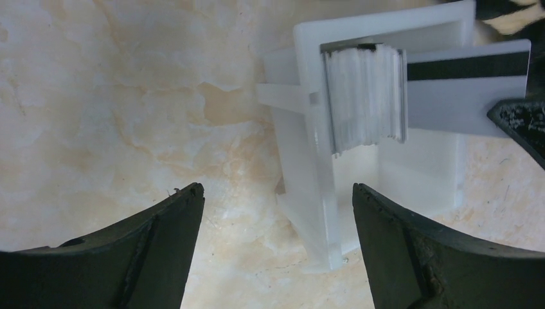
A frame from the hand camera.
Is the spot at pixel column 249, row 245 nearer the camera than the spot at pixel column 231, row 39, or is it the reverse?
the spot at pixel column 231, row 39
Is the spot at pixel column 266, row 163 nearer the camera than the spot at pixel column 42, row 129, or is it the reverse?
the spot at pixel column 42, row 129
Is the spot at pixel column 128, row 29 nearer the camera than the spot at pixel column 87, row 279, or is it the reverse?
the spot at pixel column 87, row 279
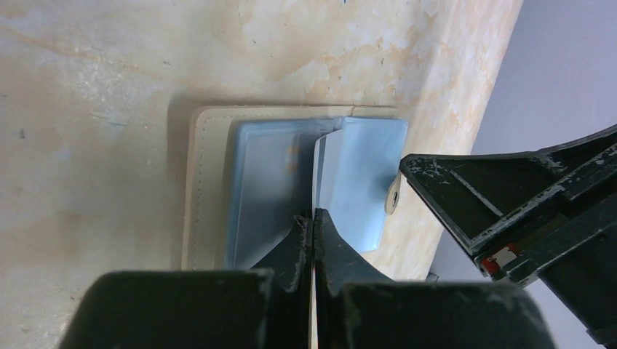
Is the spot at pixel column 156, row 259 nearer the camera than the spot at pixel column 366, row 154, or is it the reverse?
the spot at pixel column 156, row 259
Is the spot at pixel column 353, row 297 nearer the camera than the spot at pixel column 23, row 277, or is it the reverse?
the spot at pixel column 353, row 297
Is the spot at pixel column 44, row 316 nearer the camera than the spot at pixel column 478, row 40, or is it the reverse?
the spot at pixel column 44, row 316
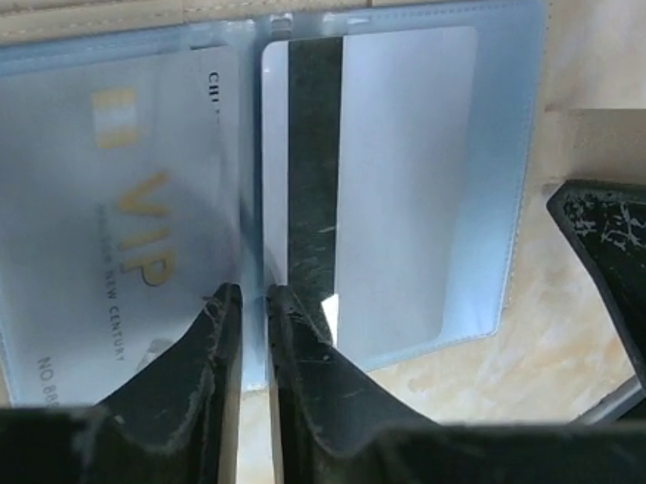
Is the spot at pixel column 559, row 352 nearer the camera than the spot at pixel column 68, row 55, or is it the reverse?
the spot at pixel column 68, row 55
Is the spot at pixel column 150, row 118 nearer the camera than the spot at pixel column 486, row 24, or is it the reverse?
the spot at pixel column 150, row 118
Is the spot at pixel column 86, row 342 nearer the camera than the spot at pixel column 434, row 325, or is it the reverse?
the spot at pixel column 86, row 342
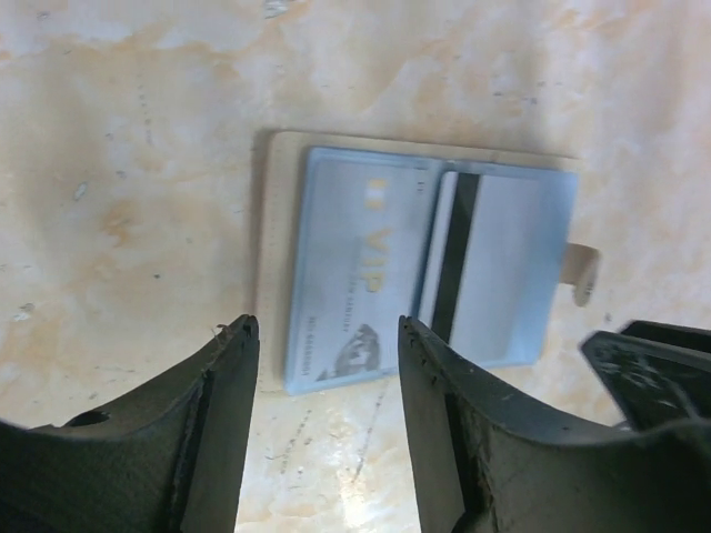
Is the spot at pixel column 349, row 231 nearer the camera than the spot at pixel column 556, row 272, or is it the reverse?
the spot at pixel column 349, row 231
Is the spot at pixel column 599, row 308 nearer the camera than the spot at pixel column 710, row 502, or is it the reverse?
the spot at pixel column 710, row 502
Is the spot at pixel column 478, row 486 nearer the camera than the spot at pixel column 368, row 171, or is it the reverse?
the spot at pixel column 478, row 486
